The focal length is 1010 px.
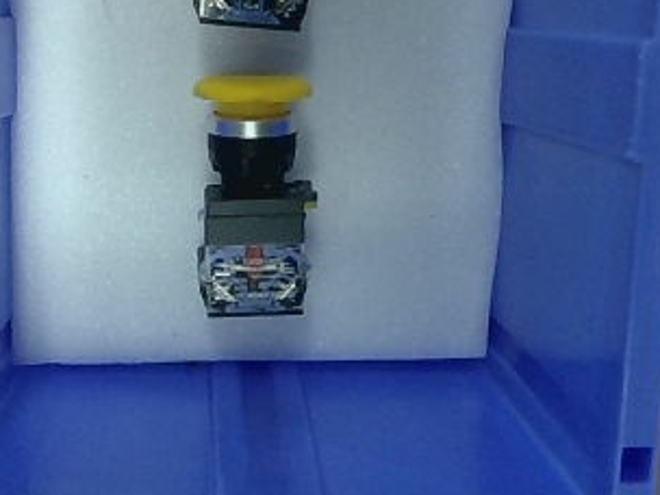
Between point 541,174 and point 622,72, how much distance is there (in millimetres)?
66

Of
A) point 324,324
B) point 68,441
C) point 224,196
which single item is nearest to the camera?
point 68,441

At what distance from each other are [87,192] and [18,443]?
0.089 m

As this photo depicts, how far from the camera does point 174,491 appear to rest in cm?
28.3

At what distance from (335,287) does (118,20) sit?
0.120 metres

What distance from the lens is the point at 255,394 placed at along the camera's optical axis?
0.343m

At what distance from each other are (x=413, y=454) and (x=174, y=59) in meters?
0.151

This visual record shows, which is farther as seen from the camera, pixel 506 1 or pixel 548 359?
pixel 506 1

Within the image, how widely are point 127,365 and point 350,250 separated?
0.297ft

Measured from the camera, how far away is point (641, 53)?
0.820 ft

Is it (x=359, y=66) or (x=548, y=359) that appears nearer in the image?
(x=548, y=359)

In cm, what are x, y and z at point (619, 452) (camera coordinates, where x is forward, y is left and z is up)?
(27.0, -7.5, -5.3)

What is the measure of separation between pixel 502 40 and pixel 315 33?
65 millimetres

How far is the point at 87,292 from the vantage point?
13.83 inches

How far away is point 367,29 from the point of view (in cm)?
34.3

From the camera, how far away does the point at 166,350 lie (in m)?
0.359

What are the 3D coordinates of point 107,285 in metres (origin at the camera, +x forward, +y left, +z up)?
(0.352, 0.078, -0.013)

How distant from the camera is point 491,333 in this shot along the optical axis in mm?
370

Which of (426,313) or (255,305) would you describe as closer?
(255,305)

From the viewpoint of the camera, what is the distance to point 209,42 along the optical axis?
13.27 inches

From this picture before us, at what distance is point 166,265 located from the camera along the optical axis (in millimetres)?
353

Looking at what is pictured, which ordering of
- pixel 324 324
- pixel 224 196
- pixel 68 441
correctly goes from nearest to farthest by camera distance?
pixel 68 441 < pixel 224 196 < pixel 324 324

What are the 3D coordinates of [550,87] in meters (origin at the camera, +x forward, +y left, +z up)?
(0.308, -0.066, 0.048)
